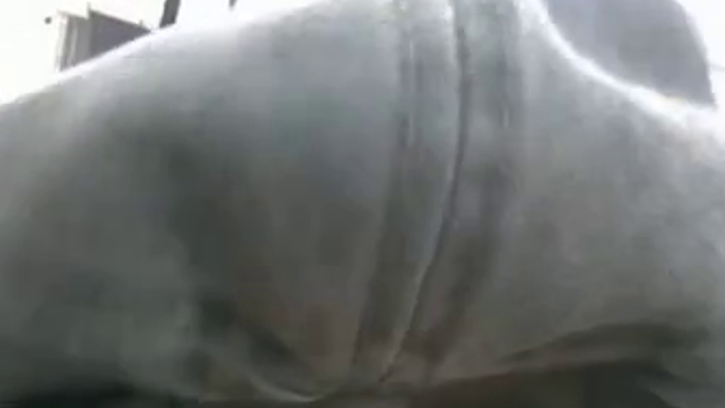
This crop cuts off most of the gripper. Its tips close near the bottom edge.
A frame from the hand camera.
Can you tell me the distance from the gripper's fingers to the crown at pixel <329, 275> in millimetres? Answer in JSON.
Answer:
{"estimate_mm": 38}
